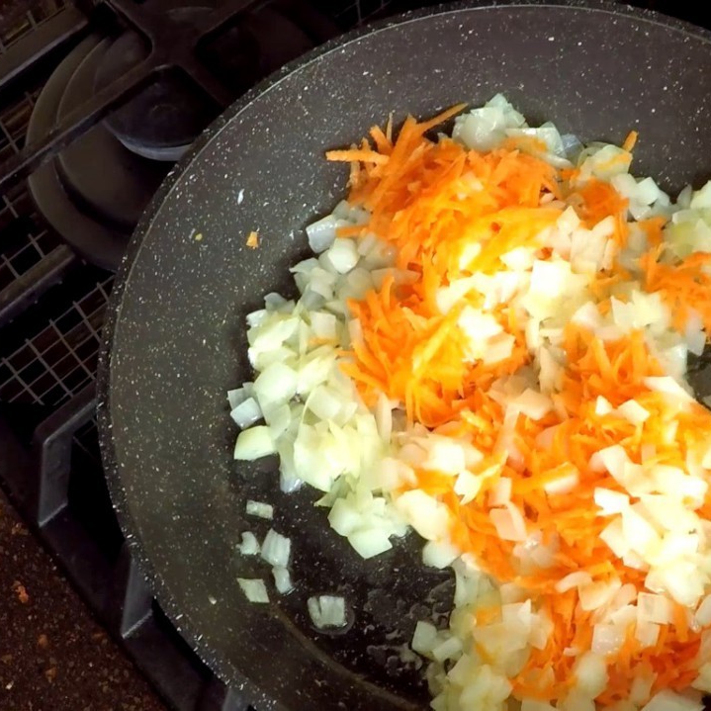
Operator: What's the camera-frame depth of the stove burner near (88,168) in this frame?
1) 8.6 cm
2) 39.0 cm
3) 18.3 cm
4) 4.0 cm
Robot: 2
